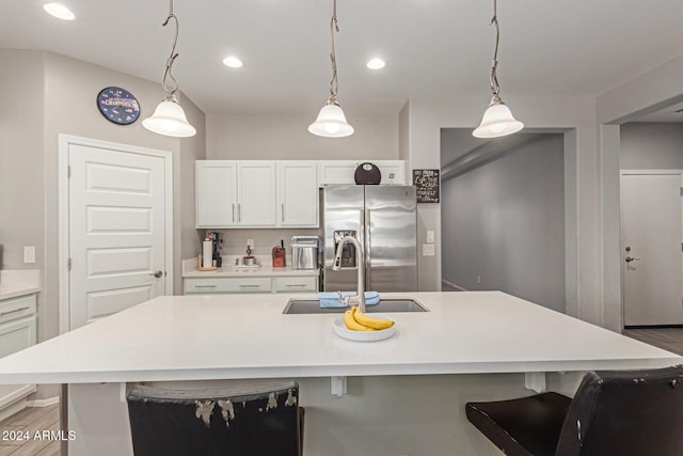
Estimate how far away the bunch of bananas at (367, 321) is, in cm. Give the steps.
Opposite edges: (345, 310), (388, 328)
Physical size ≈ 18.4 cm
Apparent size = √((388 - 345)² + (328 - 310)²) = 47 px
Focal length ≈ 330 px
Depth = focal length × physical size / apparent size = 330 × 18.4 / 47 = 129.2 cm
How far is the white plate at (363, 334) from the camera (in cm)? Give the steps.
Opposite edges: (333, 324), (396, 333)
Physical size ≈ 24.1 cm
Apparent size = √((396 - 333)² + (333 - 324)²) = 64 px
Depth = focal length × physical size / apparent size = 330 × 24.1 / 64 = 124.3 cm
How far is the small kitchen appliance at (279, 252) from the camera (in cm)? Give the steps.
Opposite edges: (281, 239), (282, 267)
Physical size ≈ 32.5 cm
Apparent size = √((282 - 281)² + (267 - 239)²) = 28 px
Depth = focal length × physical size / apparent size = 330 × 32.5 / 28 = 383.0 cm
